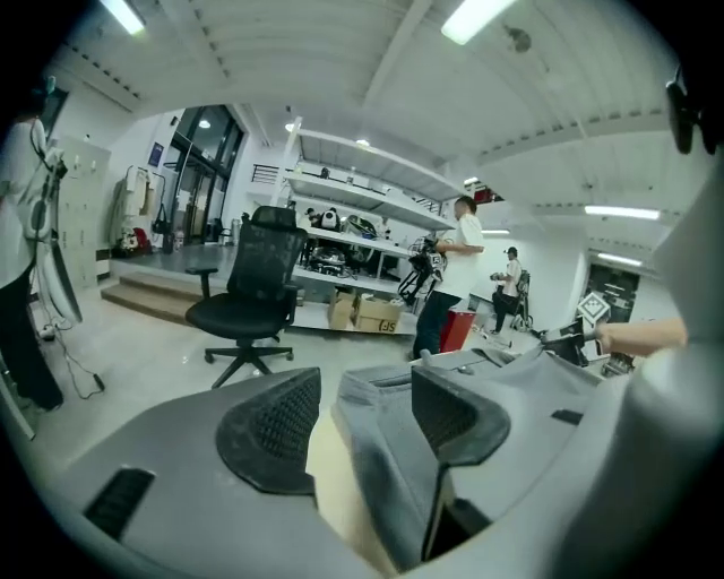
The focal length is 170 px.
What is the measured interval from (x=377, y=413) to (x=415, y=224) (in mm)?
2226

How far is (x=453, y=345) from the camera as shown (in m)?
1.707

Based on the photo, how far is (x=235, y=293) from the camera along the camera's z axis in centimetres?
98.4

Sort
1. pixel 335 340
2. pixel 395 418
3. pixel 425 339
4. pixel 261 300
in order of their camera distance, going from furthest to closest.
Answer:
pixel 335 340
pixel 425 339
pixel 261 300
pixel 395 418

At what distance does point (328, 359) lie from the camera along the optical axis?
4.348ft

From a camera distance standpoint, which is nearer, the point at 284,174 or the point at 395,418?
the point at 395,418

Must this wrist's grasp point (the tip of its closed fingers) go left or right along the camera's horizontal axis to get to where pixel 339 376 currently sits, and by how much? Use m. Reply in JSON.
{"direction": "left", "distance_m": 0.206}

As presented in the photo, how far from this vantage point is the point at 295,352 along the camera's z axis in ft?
4.232

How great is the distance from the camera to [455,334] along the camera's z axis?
5.455 ft

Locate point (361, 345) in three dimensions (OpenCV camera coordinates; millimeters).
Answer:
(-50, 578, 1632)

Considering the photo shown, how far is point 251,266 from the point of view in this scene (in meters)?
1.021

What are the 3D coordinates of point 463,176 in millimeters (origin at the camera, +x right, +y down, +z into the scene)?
(1364, -1562, 1967)

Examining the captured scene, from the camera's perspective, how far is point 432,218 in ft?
5.231

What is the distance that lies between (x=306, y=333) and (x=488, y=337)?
9.255 feet

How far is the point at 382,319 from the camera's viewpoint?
1551mm

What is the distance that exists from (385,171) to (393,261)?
2.174m

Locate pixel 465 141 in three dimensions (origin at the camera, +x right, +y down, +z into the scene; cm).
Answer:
(138.6, -204.4, 174.7)

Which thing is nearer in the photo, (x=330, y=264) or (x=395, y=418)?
(x=395, y=418)

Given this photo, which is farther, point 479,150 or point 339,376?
point 479,150

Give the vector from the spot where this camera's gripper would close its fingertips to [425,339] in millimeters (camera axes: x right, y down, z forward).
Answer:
(448, 352, 1129)

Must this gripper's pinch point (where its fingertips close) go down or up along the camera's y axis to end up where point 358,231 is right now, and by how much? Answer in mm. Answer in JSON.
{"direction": "up", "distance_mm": 604}

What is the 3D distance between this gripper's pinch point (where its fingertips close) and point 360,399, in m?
0.098

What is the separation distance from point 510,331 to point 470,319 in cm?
243.8

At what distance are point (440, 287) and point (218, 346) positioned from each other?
5.692ft

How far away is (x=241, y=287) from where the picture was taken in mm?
996

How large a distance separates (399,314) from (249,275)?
1.279 meters

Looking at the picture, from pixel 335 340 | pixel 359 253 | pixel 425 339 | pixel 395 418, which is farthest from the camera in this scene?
pixel 359 253
